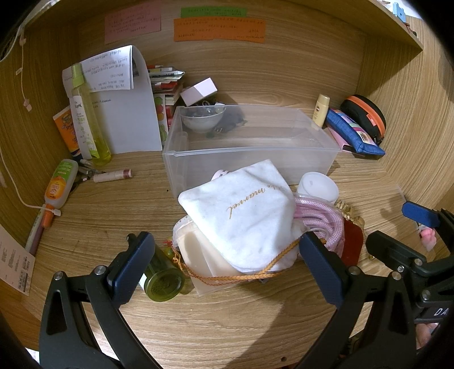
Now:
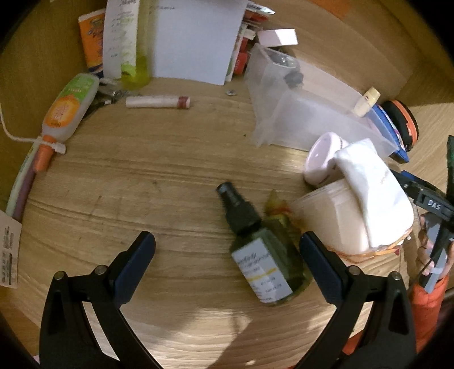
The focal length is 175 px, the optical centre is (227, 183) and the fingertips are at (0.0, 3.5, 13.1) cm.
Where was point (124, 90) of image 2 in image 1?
[94, 169]
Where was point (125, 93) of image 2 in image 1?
[95, 171]
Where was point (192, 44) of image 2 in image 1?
[129, 124]
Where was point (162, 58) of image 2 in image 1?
[116, 137]
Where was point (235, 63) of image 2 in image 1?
[168, 129]
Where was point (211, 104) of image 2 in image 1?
[148, 170]
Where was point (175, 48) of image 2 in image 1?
[121, 130]
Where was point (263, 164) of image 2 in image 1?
[177, 210]
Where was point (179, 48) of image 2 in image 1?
[122, 129]
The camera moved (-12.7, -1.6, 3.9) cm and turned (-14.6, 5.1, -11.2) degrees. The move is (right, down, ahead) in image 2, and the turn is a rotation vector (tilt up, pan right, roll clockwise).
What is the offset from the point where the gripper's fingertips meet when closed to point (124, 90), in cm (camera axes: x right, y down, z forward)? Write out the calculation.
In image 1: (94, 169)
Lens distortion: too large to triangulate
Estimated depth ~ 18.9 cm
Right of the camera ~ -14.5 cm
Down from the camera ~ -13.2 cm
From the fingertips = (right, down, depth) - fingertips = (-14.5, -13.2, 18.9) - (0.0, 3.5, 13.1) = (-14.5, -16.7, 5.8) cm
Between the fingers? no
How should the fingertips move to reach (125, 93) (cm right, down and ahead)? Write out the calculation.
In image 1: (95, 171)
Lens distortion: too large to triangulate
Estimated depth ~ 18.7 cm
Right of the camera ~ -14.0 cm
Down from the camera ~ -12.4 cm
From the fingertips = (right, down, depth) - fingertips = (-14.0, -12.4, 18.7) - (0.0, 3.5, 13.1) = (-14.0, -15.9, 5.6) cm
Between the fingers? no
